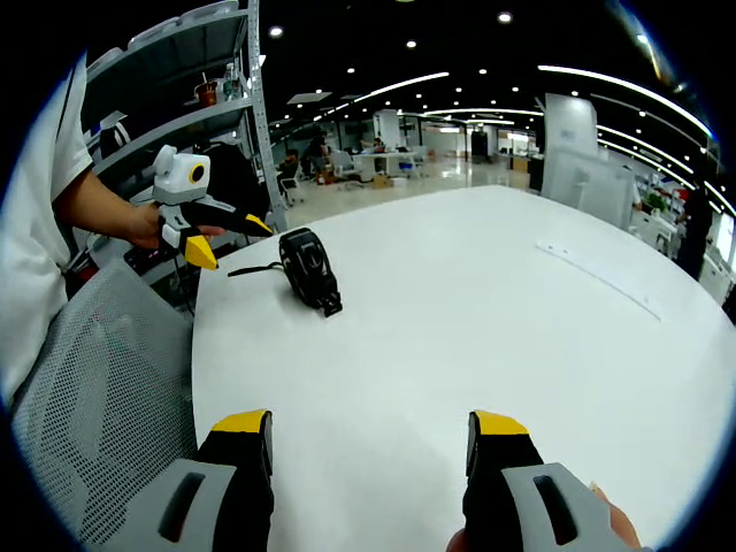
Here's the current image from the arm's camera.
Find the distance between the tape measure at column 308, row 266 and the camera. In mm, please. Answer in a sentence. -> Relative to the camera, the tape measure at column 308, row 266 sits at a depth of 280 mm.
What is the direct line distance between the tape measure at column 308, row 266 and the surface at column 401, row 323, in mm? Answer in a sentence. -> From the tape measure at column 308, row 266 to the surface at column 401, row 323 it is 127 mm.
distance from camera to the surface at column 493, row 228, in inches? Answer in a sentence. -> The camera sees the surface at column 493, row 228 at a depth of 17.5 in.
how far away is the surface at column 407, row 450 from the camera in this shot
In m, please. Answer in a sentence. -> The surface at column 407, row 450 lies at roughly 0.139 m from the camera.
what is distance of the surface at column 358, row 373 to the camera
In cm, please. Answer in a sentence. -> The camera sees the surface at column 358, row 373 at a depth of 20.2 cm.
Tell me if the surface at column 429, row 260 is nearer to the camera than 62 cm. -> Yep.
